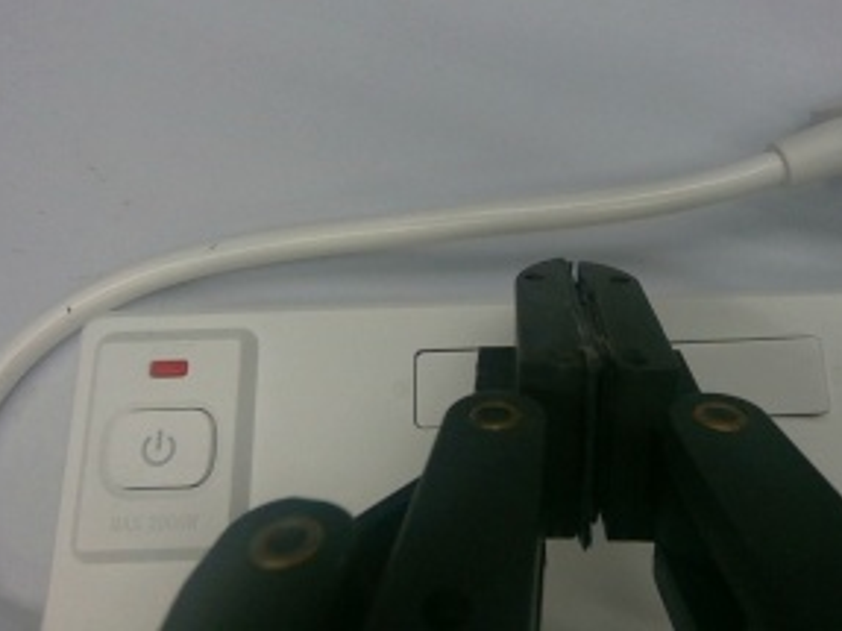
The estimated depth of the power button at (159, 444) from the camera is 10.9 centimetres.
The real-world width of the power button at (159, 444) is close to 1.8 centimetres.
